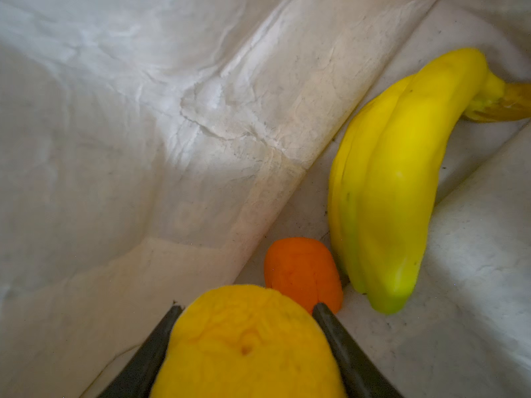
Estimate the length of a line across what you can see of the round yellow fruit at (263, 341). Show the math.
Physical size ≈ 4.8 cm
Edges: (169, 341), (327, 341)
Apparent size = 327 - 169 = 158 px
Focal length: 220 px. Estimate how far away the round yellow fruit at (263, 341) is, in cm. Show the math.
Distance from the camera = focal length · physical size / apparent size = 220 · 4.8 / 158 = 6.7 cm
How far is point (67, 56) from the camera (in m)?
0.064
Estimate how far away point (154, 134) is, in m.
0.103
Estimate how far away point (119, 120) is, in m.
0.087
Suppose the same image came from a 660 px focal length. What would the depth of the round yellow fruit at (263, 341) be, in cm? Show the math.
Distance from the camera = focal length · physical size / apparent size = 660 · 4.8 / 158 = 20.1 cm
